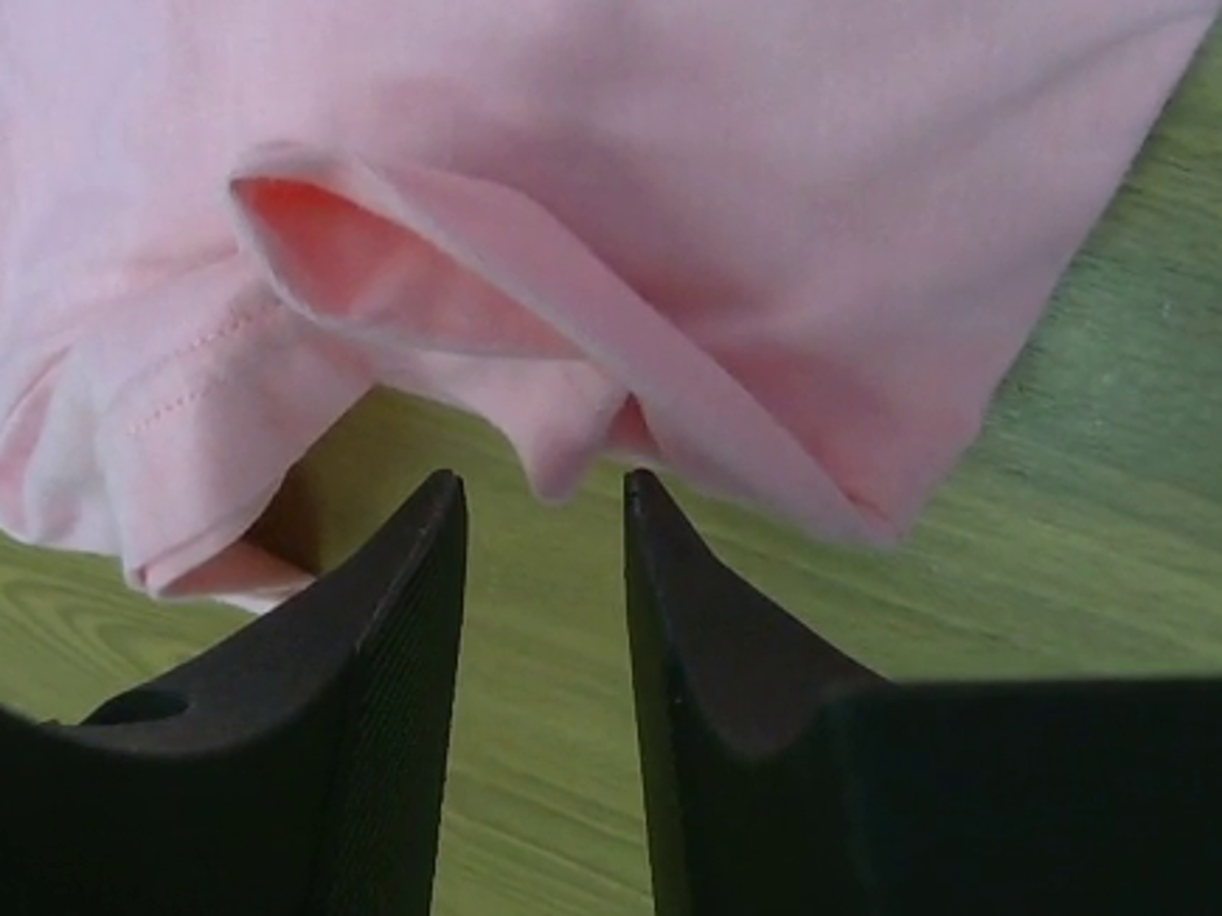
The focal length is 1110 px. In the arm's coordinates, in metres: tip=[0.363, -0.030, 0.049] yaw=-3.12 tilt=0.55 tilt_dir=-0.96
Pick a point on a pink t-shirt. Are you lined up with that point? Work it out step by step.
Pink t-shirt: pixel (647, 63)
Where the gripper would land: (555, 470)
Offset right in the picture ≈ 0.005 m
Offset up in the picture ≈ 0.052 m
Picture right, in the arm's axes = (cos(yaw), sin(yaw)) = (cos(-3.12), sin(-3.12)) = (-1.000, -0.022)
Picture up, in the arm's axes = (-sin(yaw), cos(yaw)) = (0.022, -1.000)
Move = offset right * picture right + offset up * picture up = 0.005 * (-1.000, -0.022) + 0.052 * (0.022, -1.000) = (-0.004, -0.052) m
New position = tip + move = (0.363, -0.030) + (-0.004, -0.052) = (0.359, -0.082) m
Distance to move = sqrt((-0.004)^2 + (-0.052)^2) = 0.052 m
Lined up (within 0.02 m)? 0.052 >= 0.02, so no
